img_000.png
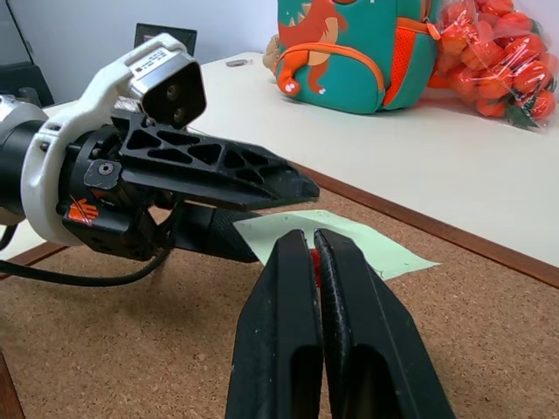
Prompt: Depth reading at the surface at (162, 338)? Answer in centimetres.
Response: The estimated depth of the surface at (162, 338) from the camera is 19.4 cm.

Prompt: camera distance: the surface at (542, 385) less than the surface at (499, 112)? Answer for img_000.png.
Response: yep

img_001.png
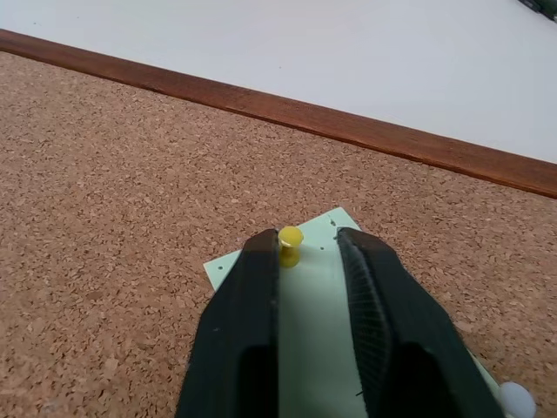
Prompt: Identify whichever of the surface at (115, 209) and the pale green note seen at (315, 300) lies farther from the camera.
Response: Of the surface at (115, 209) and the pale green note seen at (315, 300), the camera is farther from the surface at (115, 209).

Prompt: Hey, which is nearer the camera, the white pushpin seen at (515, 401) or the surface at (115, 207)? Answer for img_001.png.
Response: Comparing the white pushpin seen at (515, 401) and the surface at (115, 207), the smaller distance from the camera belongs to the white pushpin seen at (515, 401).

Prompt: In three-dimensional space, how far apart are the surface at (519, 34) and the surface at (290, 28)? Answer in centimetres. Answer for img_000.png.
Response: Going straight from the surface at (519, 34) to the surface at (290, 28) covers 28.9 cm.

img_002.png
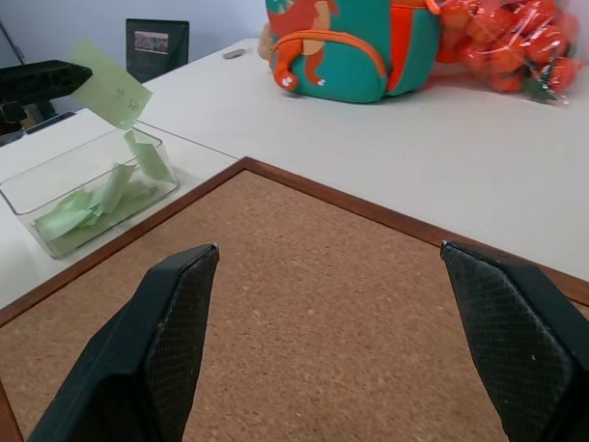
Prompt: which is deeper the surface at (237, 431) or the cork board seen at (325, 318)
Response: Looking at the surface at (237, 431) and the cork board seen at (325, 318), the one further back is the cork board seen at (325, 318).

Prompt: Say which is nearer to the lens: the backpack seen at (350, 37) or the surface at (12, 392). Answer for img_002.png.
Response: Of the two, the backpack seen at (350, 37) and the surface at (12, 392), the one nearest the camera is the surface at (12, 392).

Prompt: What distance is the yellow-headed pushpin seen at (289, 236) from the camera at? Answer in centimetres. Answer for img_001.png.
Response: The depth at the yellow-headed pushpin seen at (289, 236) is 9.6 cm.

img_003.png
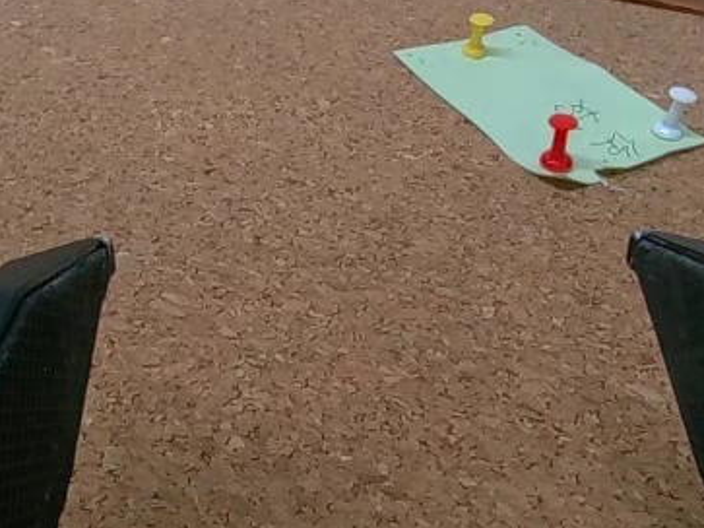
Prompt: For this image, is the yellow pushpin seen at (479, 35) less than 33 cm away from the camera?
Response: yep

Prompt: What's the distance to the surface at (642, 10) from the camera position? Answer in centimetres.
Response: The z-distance from the camera to the surface at (642, 10) is 25.5 cm.

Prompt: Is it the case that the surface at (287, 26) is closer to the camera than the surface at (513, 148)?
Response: nope

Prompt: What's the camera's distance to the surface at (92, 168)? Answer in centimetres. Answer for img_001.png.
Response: The surface at (92, 168) appears at a camera distance of 12.9 cm.

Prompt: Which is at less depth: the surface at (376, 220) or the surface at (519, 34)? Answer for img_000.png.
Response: The nearer to the camera, of the surface at (376, 220) and the surface at (519, 34), is the surface at (376, 220).

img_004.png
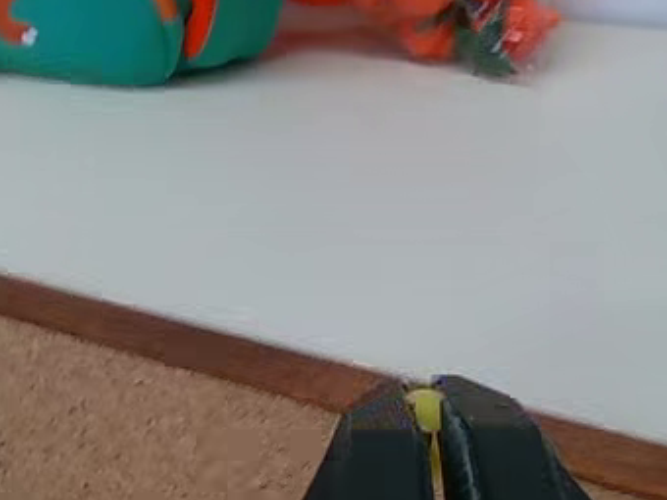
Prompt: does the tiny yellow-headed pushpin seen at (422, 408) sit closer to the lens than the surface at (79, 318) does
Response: yep

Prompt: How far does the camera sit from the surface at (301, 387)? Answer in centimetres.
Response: The depth of the surface at (301, 387) is 20.7 cm.

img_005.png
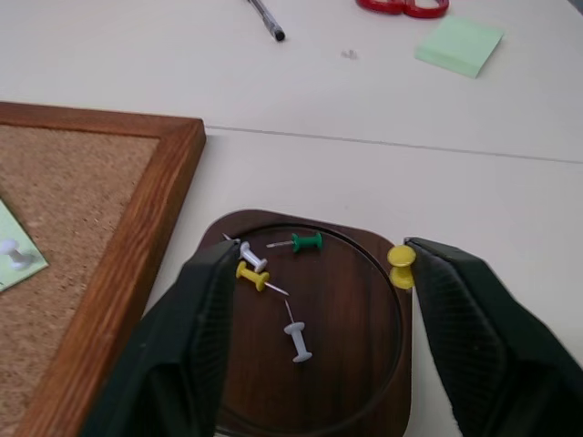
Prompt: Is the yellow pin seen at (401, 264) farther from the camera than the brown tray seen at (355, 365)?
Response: nope

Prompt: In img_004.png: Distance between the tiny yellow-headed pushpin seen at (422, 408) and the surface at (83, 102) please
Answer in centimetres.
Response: In the real scene, the tiny yellow-headed pushpin seen at (422, 408) and the surface at (83, 102) are separated by 37.4 cm, point to point.

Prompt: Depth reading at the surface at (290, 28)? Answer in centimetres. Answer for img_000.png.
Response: The depth of the surface at (290, 28) is 50.2 cm.

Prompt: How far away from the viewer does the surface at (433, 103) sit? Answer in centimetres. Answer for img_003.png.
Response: The surface at (433, 103) is at a depth of 20.6 cm.

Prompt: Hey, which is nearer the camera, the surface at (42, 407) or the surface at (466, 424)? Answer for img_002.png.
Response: Comparing how far the surface at (42, 407) and the surface at (466, 424) are from the camera, the nearer is the surface at (466, 424).

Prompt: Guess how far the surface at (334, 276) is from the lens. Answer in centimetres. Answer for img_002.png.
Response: From where the picture was taken, the surface at (334, 276) is about 26.1 cm away.

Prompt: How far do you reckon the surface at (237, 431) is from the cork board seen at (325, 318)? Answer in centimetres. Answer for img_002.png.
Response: The straight-line distance between the surface at (237, 431) and the cork board seen at (325, 318) is 8.0 cm.

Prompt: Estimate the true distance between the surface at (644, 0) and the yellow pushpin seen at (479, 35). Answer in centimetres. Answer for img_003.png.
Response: The estimated distance from the yellow pushpin seen at (479, 35) to the surface at (644, 0) is 7.3 cm.

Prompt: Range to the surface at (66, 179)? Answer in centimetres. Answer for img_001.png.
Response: The picture puts the surface at (66, 179) at a depth of 12.5 cm.

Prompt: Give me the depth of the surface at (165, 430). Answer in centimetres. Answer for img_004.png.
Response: From where the picture was taken, the surface at (165, 430) is about 19.7 cm away.

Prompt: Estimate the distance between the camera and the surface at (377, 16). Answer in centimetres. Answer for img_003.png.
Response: Measured from the camera, the surface at (377, 16) is 24.5 cm away.

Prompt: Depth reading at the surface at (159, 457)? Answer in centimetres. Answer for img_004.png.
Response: The surface at (159, 457) is at a depth of 18.9 cm.

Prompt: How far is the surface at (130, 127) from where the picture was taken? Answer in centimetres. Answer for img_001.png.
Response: Along the camera's viewing axis, the surface at (130, 127) is 14.6 cm out.

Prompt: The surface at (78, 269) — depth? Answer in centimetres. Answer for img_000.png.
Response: Seen from the camera, the surface at (78, 269) lies at a depth of 24.3 cm.

